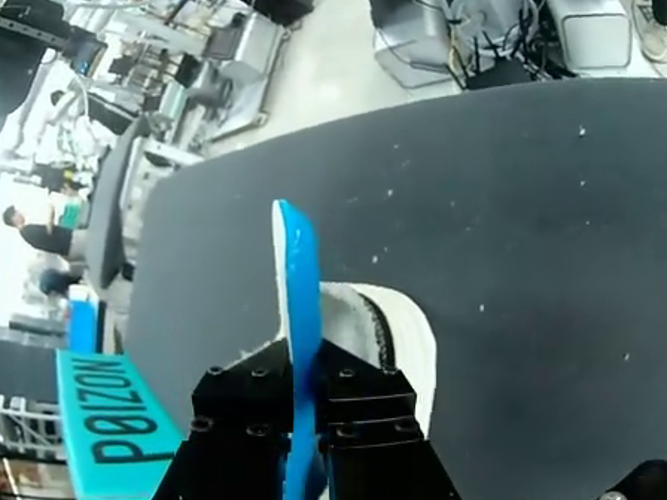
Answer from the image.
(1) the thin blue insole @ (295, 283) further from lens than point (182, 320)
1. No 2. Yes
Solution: 1
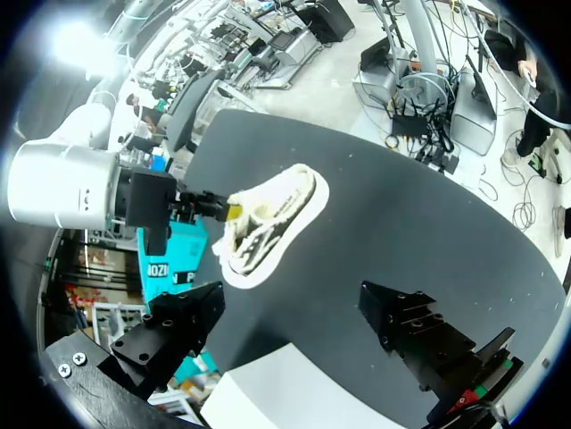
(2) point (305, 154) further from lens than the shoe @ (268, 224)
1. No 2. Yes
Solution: 2
